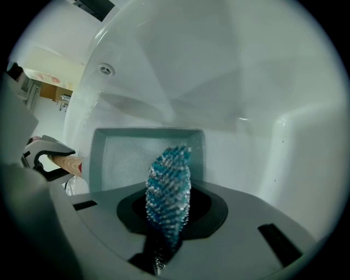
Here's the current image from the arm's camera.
dist the surface at (109, 128) to the surface at (109, 118)?
(1) 4.3 cm
(2) 7.2 cm
2
dist the surface at (140, 112) to the surface at (132, 125)?
(1) 7.0 cm
(2) 3.5 cm
2
dist the surface at (146, 195) to the surface at (106, 93)?
(1) 41.8 cm
(2) 21.3 cm
2
Distance to the surface at (140, 112) exceeds distance to the surface at (146, 195) by how much?
(1) 5.7 cm
(2) 10.3 cm
(3) 18.8 cm
2
Estimate the camera's range to the surface at (109, 128).
(1) 12.0 cm
(2) 2.9 cm
(3) 4.7 cm
(4) 7.5 cm
1
Would you say the surface at (106, 93) is behind the surface at (141, 187), depth-wise, from the camera's view?
(1) No
(2) Yes
2
Guess how far the surface at (132, 125) is from the lens.
(1) 17.7 cm
(2) 33.6 cm
1
